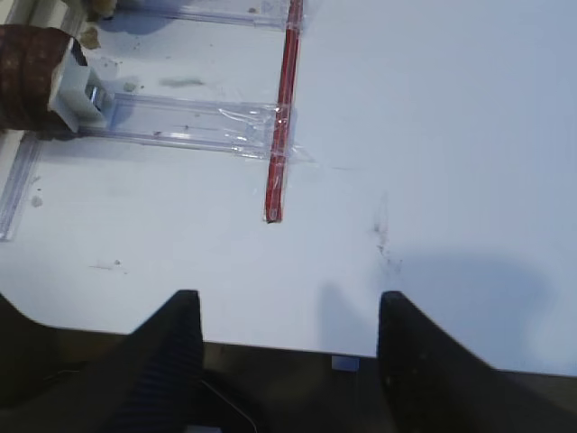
* **depth of the spot at (x=117, y=107):** 30.9 centimetres
* **the spot at (x=90, y=40) depth (from camera):** 32.8 centimetres
* **camera depth of the spot at (x=264, y=268):** 27.3 centimetres
* **camera depth of the spot at (x=387, y=247):** 28.0 centimetres
